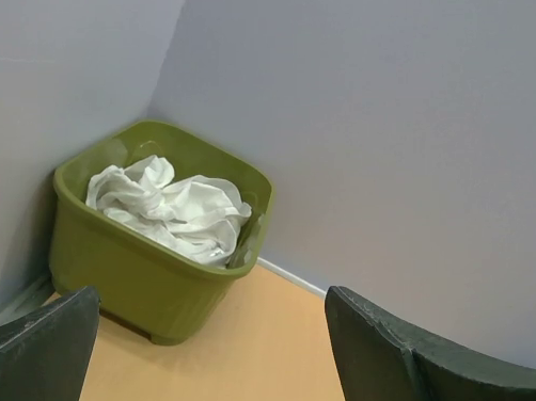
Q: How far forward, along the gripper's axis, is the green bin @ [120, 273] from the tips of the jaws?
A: The forward offset of the green bin @ [120, 273] from the gripper's fingertips along the tool axis is 22.2cm.
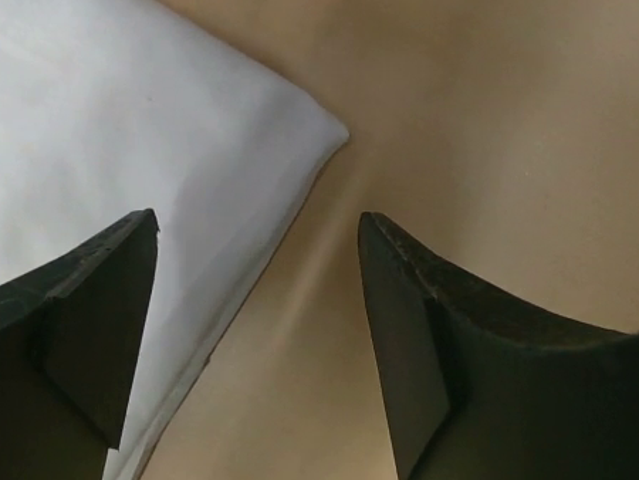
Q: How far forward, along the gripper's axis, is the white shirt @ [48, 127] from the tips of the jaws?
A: The forward offset of the white shirt @ [48, 127] from the gripper's fingertips along the tool axis is 4.0cm.
